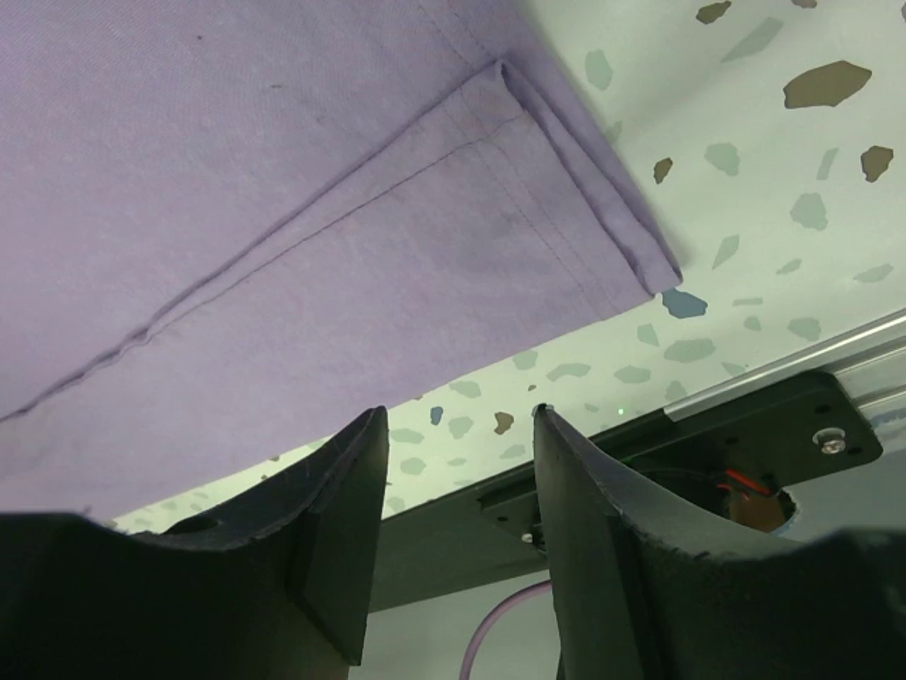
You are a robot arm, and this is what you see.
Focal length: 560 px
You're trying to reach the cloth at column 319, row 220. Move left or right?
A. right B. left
B.

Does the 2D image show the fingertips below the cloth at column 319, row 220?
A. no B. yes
B.

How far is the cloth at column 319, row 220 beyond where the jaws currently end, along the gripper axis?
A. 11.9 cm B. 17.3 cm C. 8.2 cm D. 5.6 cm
C.

